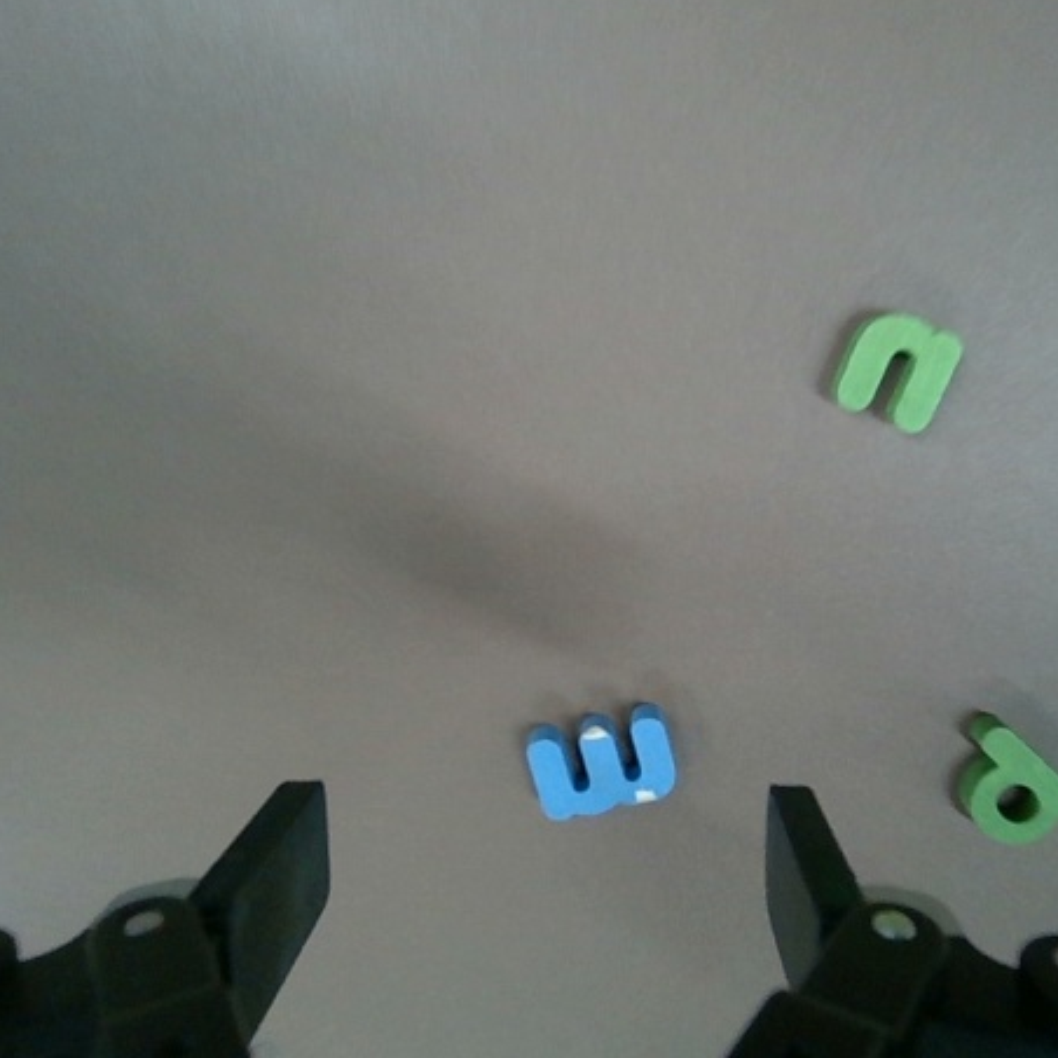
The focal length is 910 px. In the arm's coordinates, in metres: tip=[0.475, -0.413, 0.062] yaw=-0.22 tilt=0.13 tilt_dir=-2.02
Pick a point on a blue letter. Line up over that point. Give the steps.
Blue letter: pixel (600, 766)
Where the gripper would land: (571, 683)
Gap right in the picture ≈ 0.008 m
Gap up in the picture ≈ -0.021 m
Picture right, in the arm's axes = (cos(yaw), sin(yaw)) = (cos(-0.22), sin(-0.22)) = (0.976, -0.218)
Picture up, in the arm's axes = (-sin(yaw), cos(yaw)) = (0.218, 0.976)
Move = gap right * picture right + gap up * picture up = 0.008 * (0.976, -0.218) + (-0.021) * (0.218, 0.976) = (0.003, -0.022) m
Goal = tip + move = (0.475, -0.413) + (0.003, -0.022) = (0.478, -0.435) m
Length of the move = sqrt(0.003^2 + (-0.022)^2) = 0.022 m
Lined up to begin with (within 0.02 m)? 0.022 >= 0.02, so no
